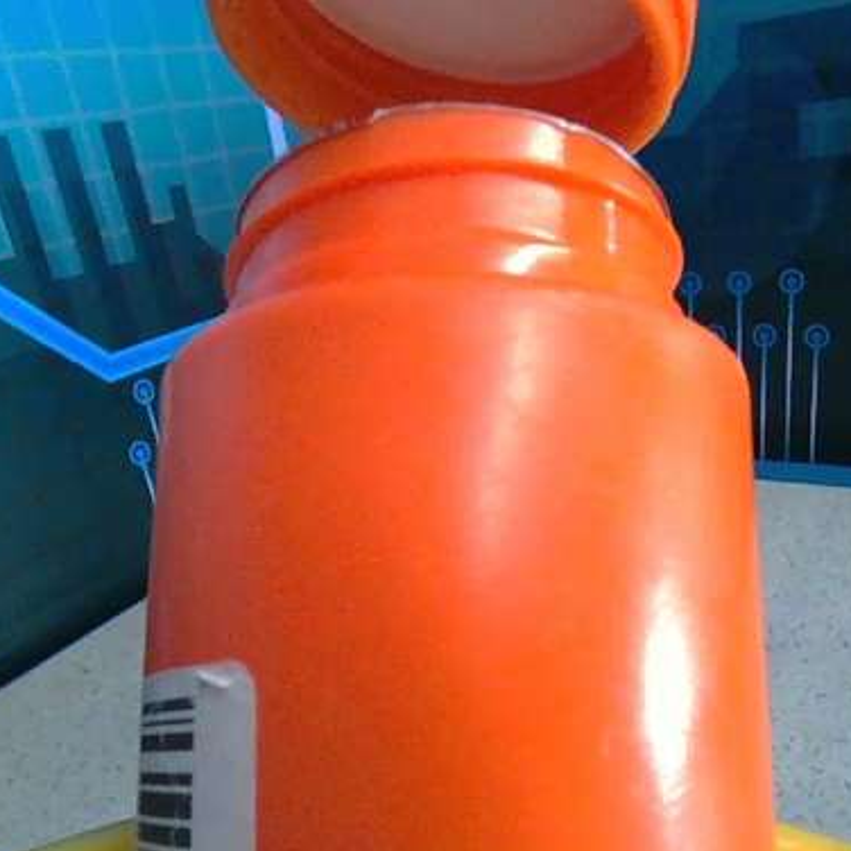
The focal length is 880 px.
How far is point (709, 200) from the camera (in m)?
0.626
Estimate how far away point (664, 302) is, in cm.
6.9
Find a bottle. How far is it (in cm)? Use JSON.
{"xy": [453, 657], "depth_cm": 5.2}
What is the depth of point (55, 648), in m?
0.583
